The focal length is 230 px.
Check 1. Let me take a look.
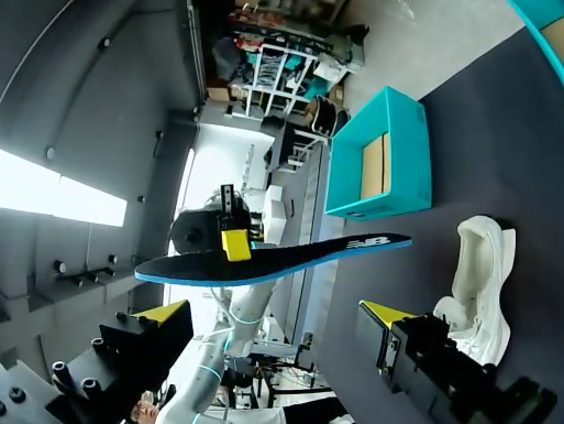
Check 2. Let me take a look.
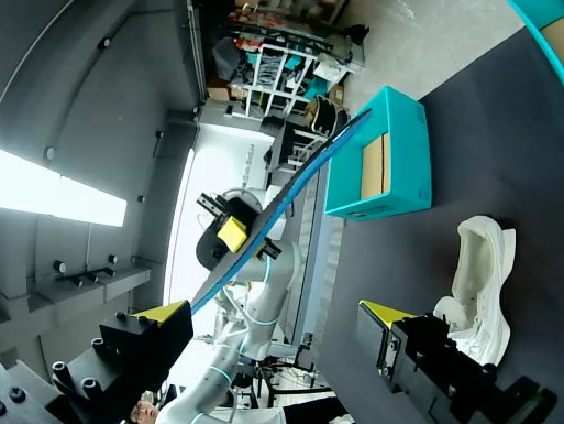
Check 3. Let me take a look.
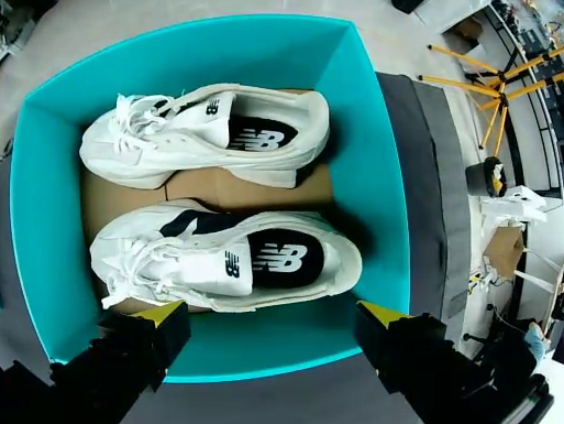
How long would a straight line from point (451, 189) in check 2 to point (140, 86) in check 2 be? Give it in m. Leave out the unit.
4.31
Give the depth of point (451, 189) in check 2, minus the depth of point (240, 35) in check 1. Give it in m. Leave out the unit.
-2.06
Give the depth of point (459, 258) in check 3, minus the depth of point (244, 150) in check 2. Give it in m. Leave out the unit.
-4.72
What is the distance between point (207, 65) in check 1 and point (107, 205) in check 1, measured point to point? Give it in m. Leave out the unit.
3.81
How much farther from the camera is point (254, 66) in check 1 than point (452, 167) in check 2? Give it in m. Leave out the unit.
2.73
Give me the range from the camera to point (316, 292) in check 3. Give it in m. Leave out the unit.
0.19
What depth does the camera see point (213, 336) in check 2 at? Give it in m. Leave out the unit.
1.74
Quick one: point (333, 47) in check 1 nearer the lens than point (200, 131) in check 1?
Yes
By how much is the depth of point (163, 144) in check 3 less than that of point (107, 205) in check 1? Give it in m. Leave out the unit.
1.56
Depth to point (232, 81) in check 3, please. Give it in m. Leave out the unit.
0.25
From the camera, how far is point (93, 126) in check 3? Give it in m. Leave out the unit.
0.19
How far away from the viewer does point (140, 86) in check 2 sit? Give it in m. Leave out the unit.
2.97
